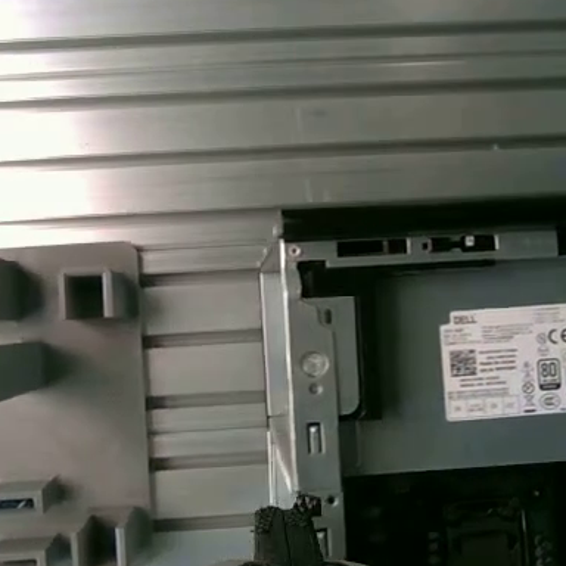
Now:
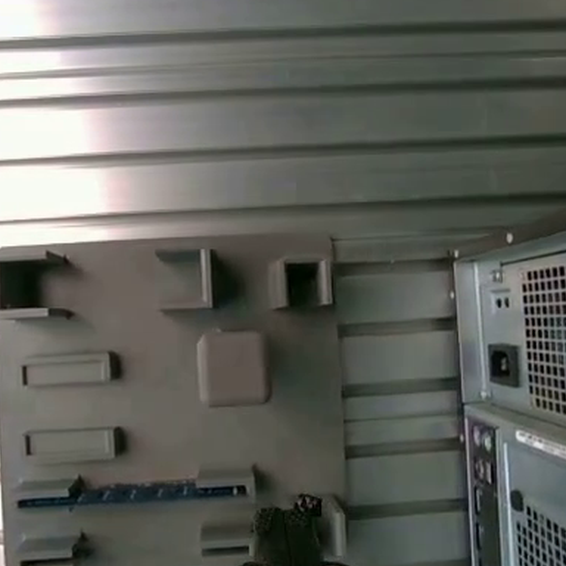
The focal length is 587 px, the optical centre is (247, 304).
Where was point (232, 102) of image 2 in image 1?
[40, 113]
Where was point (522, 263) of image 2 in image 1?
hidden
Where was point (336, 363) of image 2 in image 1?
[140, 375]
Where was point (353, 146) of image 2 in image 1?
[162, 156]
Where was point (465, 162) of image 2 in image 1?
[277, 172]
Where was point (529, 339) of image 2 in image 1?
hidden
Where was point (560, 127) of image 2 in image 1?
[377, 135]
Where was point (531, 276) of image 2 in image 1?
hidden
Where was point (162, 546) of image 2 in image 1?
out of view
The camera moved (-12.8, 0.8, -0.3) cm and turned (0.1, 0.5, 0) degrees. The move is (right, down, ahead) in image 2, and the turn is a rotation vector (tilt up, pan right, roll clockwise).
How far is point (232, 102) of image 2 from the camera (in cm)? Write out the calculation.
Match in image 1: (40, 113)
Lens distortion: small
With the camera's turn undone = (40, 113) rotated by (-0.1, -0.5, 0) degrees = (34, 114)
Disparity in x = 34 - 232 = -198 px
Pixels from centre = 34 - 247 = -213 px
Depth = (focal length * move right - pixels from centre * move ahead) / disparity = (587 * (-12.8) - (-213) * (-0.3)) / (-198) = (-7513.6 - 63.9) / (-198) = -7577.5 / (-198) = 38.3 cm
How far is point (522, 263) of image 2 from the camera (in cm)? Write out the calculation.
Match in image 1: hidden, so can't triangulate
Depth ≈ 31.8 cm
